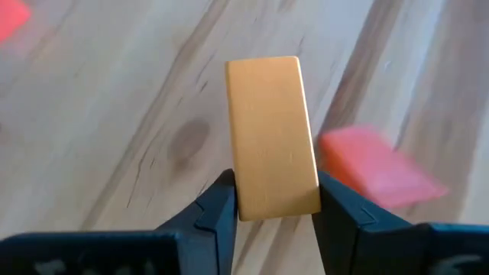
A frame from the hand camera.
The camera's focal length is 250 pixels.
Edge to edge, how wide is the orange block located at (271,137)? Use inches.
1.1 in
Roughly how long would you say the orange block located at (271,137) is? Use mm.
57 mm
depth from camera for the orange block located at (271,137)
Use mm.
87 mm
